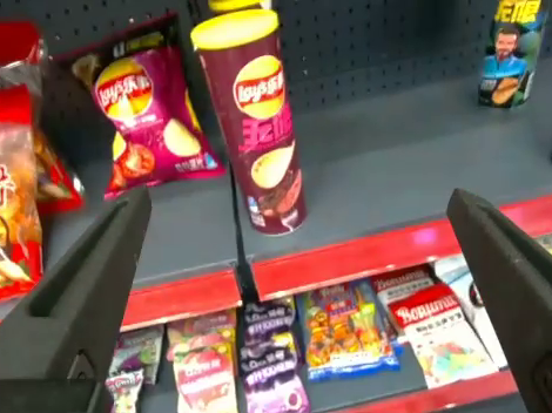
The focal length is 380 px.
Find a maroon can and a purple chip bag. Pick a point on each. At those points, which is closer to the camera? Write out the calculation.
Maroon can: at (255, 117), depth ≈ 31.4 cm
Purple chip bag: at (143, 112), depth ≈ 46.5 cm
Depths: 31.4 < 46.5
Answer: maroon can
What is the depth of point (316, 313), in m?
0.754
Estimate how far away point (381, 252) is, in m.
0.382
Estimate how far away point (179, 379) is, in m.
0.708
